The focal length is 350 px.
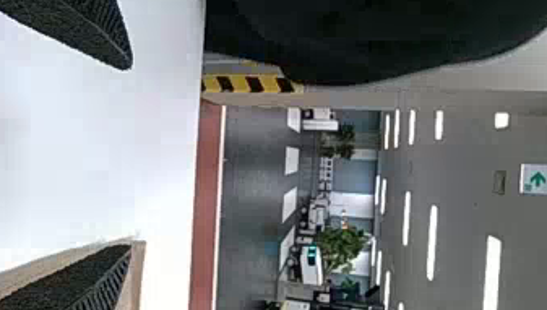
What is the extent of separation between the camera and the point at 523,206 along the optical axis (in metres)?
3.244

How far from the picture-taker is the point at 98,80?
1.124 ft

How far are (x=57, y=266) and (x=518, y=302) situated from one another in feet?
13.187

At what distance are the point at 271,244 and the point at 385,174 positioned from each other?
4584 millimetres

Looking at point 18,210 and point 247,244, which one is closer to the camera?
point 18,210

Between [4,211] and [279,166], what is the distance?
5.888 meters

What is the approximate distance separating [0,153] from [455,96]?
2.287 metres

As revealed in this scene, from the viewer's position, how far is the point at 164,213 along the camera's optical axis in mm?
486

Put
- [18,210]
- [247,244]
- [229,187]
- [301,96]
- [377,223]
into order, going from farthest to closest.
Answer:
[377,223] → [247,244] → [229,187] → [301,96] → [18,210]

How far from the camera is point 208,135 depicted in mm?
2856

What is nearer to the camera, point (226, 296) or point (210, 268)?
point (210, 268)

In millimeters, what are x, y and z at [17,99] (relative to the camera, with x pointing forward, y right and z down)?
(257, -190, -41)

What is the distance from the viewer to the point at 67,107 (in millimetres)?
306

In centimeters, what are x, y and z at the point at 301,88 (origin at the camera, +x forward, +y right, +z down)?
(214.6, 16.8, -40.5)

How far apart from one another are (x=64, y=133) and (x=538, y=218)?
3.684m

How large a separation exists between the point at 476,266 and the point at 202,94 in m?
3.918

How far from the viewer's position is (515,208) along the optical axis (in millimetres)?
3379

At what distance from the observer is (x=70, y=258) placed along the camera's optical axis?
319 millimetres

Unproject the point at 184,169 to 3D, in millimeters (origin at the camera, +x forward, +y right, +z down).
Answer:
(540, -137, 23)

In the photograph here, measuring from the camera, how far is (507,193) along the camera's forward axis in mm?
3567

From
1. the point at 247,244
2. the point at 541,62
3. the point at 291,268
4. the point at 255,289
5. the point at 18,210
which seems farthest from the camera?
the point at 291,268

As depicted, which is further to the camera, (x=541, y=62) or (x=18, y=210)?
(x=541, y=62)

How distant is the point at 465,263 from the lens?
4684mm
